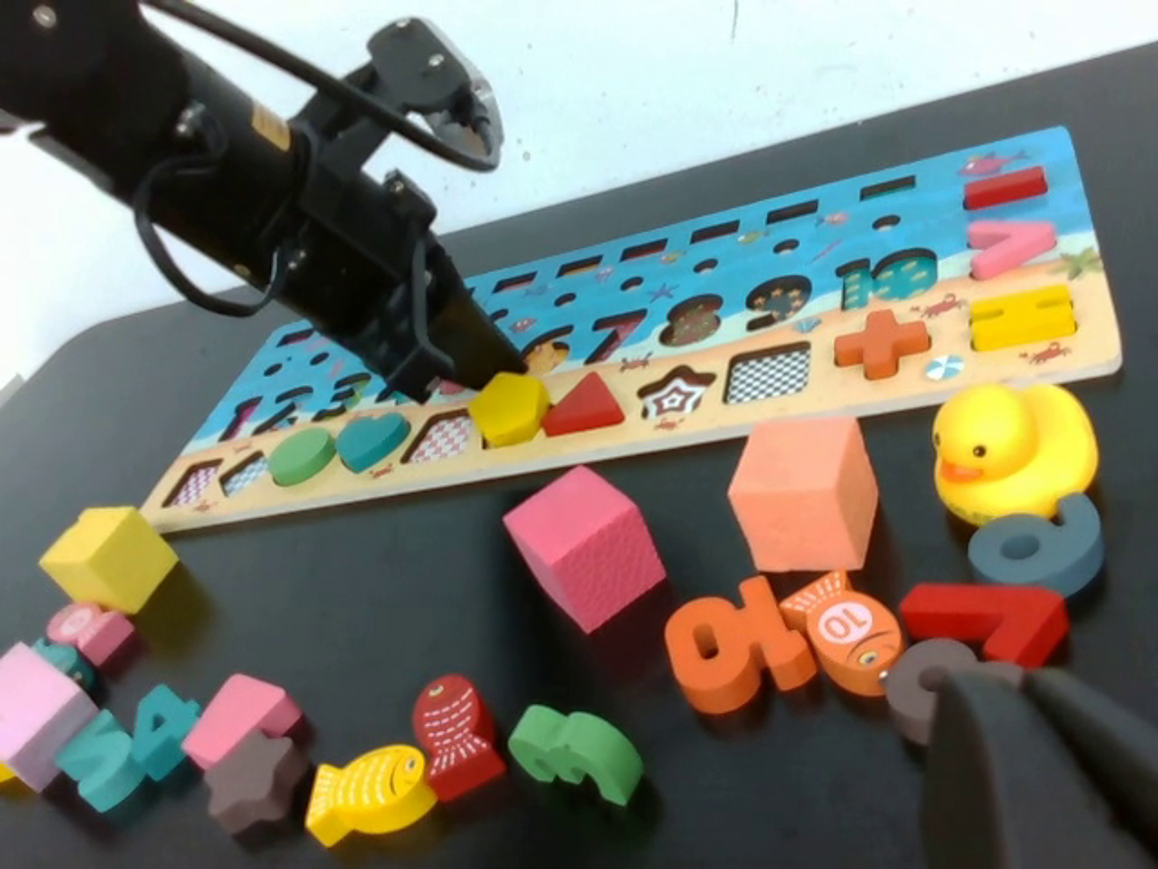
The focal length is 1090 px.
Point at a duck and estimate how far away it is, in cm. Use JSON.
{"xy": [1015, 448], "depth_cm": 27.6}
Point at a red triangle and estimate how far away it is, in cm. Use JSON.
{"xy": [588, 408], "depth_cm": 39.1}
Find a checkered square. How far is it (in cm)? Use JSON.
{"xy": [769, 375], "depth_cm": 37.4}
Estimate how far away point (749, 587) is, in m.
0.298
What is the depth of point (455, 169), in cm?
58.5
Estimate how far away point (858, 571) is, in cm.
30.2
